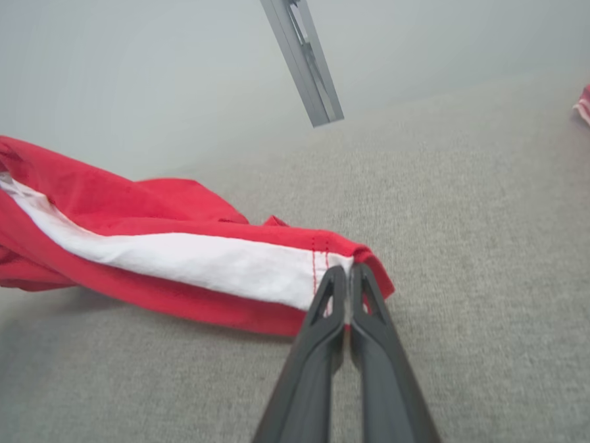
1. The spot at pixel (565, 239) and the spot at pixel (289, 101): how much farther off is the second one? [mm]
556 mm
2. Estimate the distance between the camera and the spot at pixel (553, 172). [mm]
180 mm
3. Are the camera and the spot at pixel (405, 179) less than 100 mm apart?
No
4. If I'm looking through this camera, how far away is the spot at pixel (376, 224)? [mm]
206 mm
